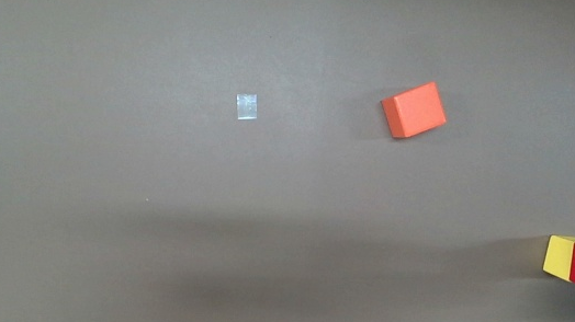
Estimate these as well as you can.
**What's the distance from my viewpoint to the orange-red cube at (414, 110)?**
about 48.2 centimeters

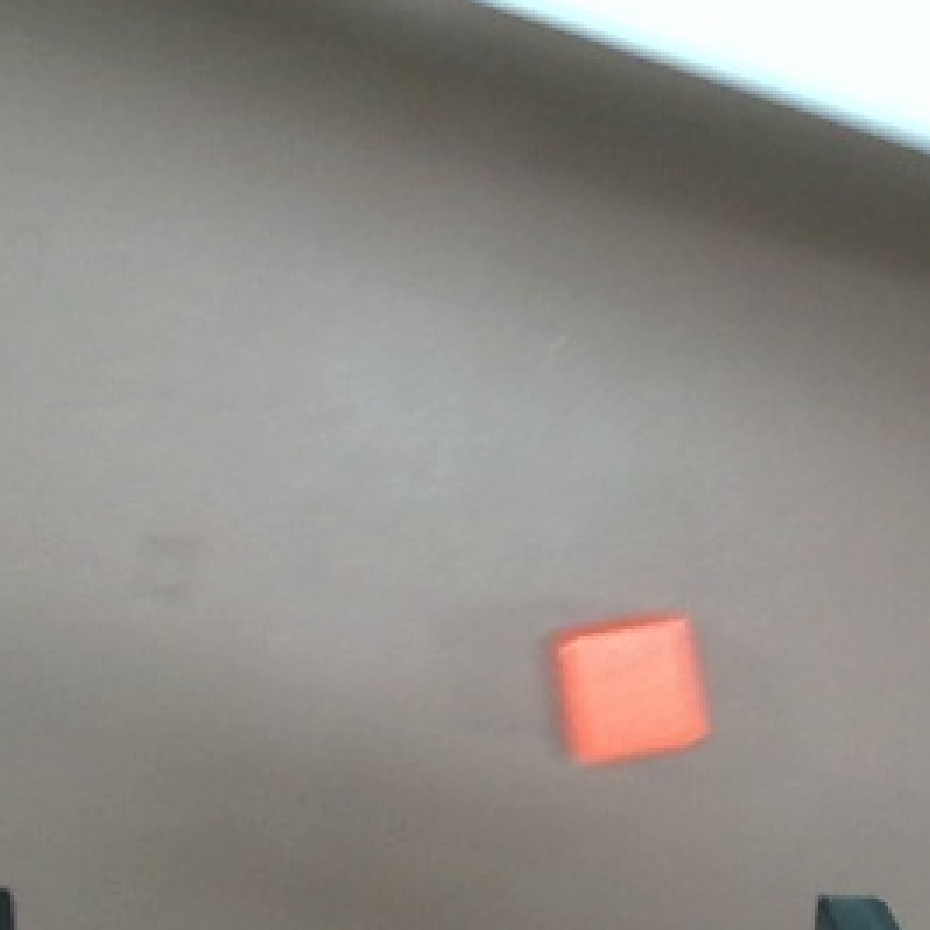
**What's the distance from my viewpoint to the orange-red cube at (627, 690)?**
about 54.1 centimeters

